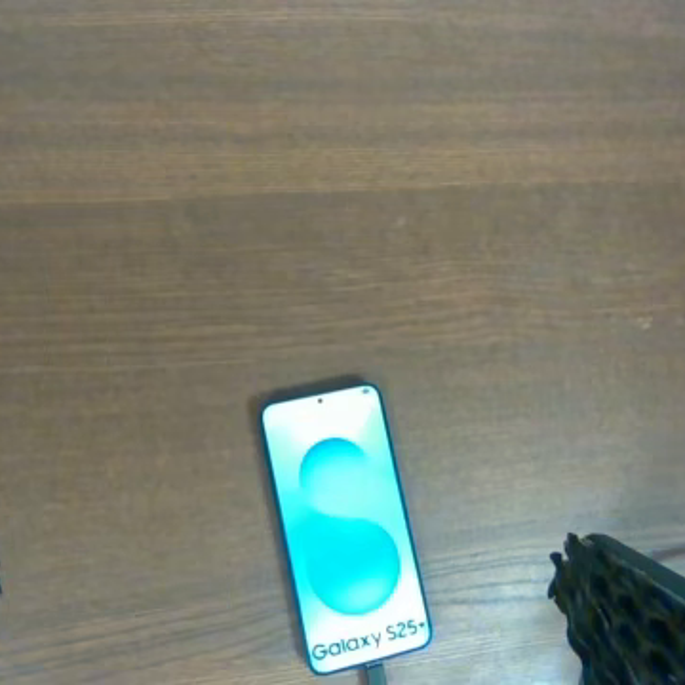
**How far the fingers are from the phone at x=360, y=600 (mm)?**
289

